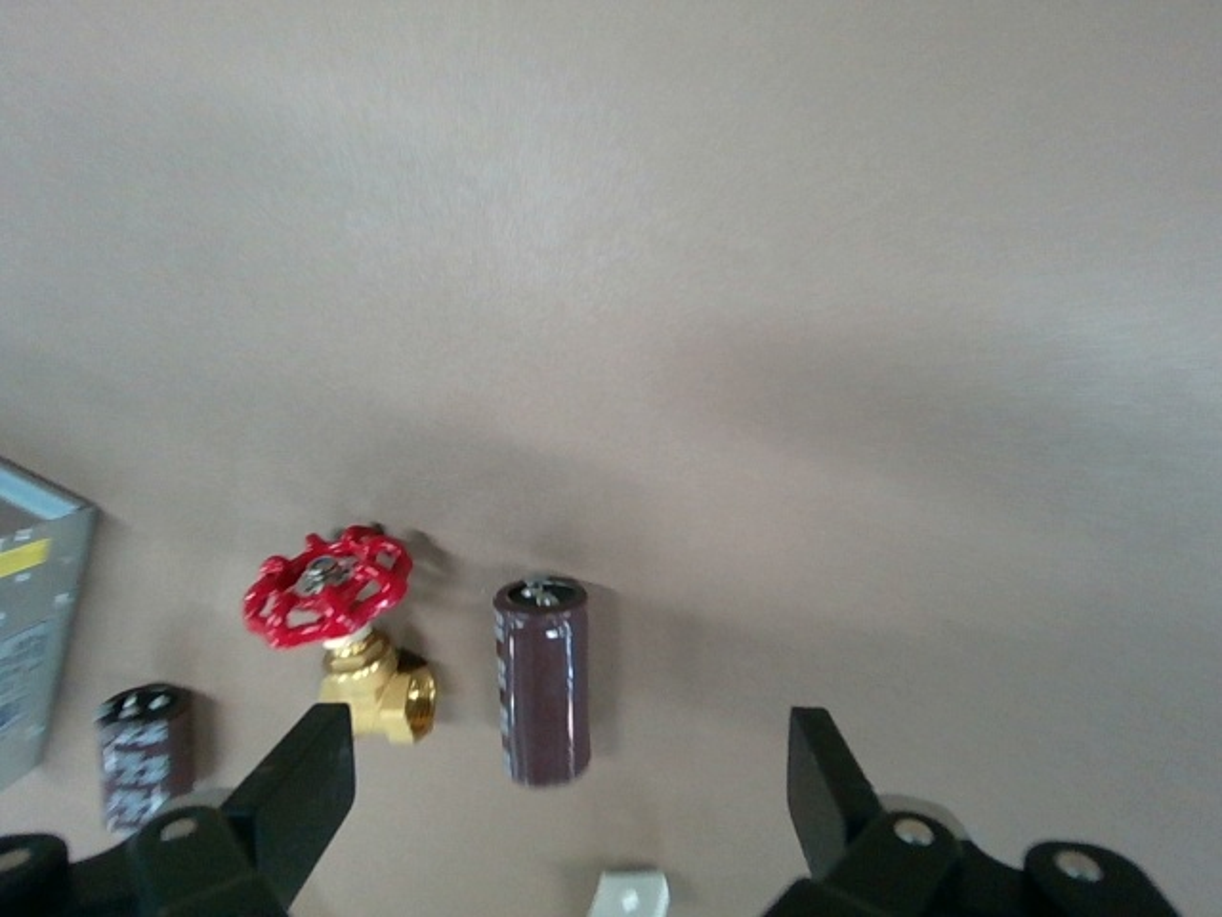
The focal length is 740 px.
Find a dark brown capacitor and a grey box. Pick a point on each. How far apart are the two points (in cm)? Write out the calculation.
Dark brown capacitor: at (543, 679), depth ≈ 22.8 cm
Grey box: at (29, 614), depth ≈ 26.6 cm
Offset across the image ≈ 19.1 cm
Depth offset = 26.6 - 22.8 = 3.8 cm
Total distance = sqrt(offset across the image^2 + depth offset^2) = sqrt(19.1^2 + 3.8^2) = 19.5 cm
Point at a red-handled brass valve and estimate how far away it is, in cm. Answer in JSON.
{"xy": [346, 633], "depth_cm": 21.7}
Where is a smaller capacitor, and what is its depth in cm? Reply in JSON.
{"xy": [144, 755], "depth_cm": 26.5}
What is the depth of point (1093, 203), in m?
0.20
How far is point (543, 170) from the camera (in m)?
0.22
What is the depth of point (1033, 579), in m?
0.22
